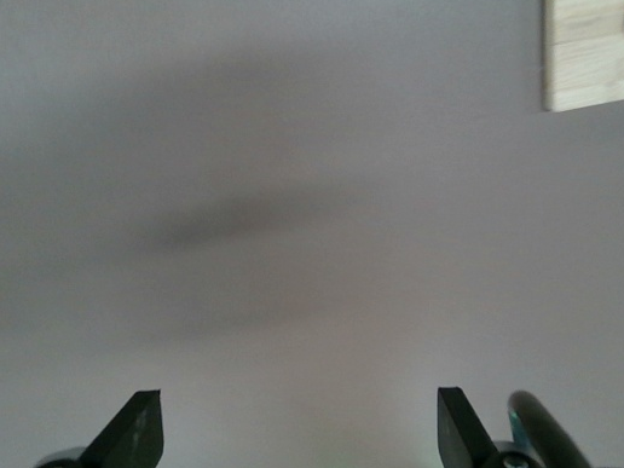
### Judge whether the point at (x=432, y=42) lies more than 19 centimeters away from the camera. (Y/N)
Y

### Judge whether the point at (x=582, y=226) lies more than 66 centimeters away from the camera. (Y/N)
N

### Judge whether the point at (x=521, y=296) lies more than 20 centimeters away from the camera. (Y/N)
Y

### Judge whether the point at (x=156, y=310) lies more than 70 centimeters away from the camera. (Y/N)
N

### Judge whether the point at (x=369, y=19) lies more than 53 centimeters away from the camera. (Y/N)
N

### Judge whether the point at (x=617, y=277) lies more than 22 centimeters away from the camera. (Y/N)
Y

